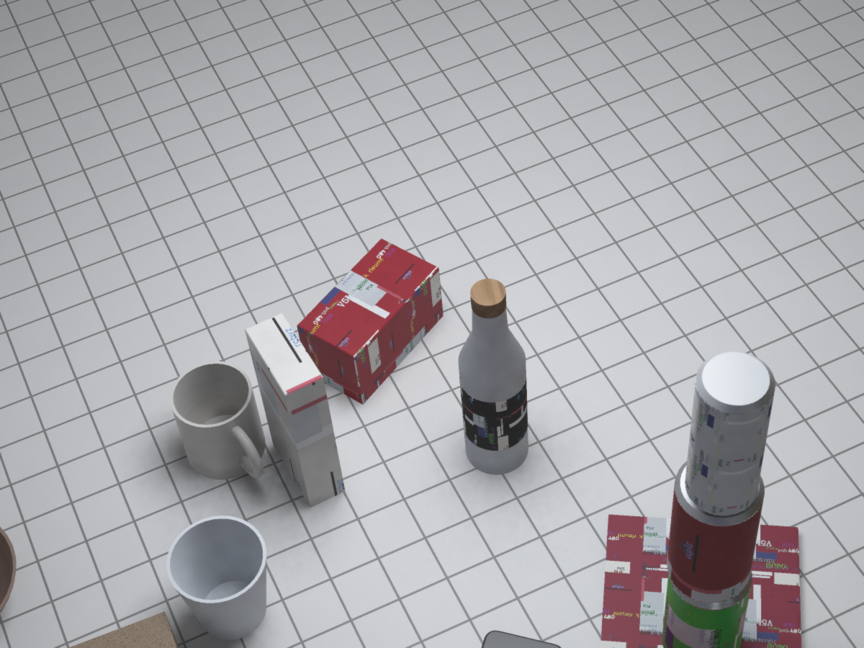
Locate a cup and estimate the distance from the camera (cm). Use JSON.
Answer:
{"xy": [220, 573], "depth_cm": 143.1}

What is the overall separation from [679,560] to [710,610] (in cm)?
5.9

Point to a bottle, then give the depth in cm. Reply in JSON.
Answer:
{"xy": [493, 385], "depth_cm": 139.2}

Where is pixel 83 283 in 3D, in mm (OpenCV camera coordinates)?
(-369, -43, 1686)

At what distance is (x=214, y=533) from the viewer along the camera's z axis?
1395 millimetres

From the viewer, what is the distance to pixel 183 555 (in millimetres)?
1385

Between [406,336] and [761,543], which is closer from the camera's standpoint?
[761,543]

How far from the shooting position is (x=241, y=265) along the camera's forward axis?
1688mm

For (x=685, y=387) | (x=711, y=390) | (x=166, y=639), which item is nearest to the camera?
(x=711, y=390)

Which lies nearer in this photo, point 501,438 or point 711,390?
point 711,390

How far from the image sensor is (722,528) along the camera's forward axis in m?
1.165

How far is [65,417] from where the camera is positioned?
1576 millimetres

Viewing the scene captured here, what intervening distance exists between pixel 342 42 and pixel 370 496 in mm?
647

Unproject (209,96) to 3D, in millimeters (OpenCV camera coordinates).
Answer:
(-259, -266, 1858)

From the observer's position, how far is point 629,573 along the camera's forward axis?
1.414 meters

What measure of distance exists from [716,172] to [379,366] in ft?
1.477

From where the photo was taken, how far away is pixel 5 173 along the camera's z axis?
5.902 feet

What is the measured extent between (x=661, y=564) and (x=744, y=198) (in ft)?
1.534

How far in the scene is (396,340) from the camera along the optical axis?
5.116 feet
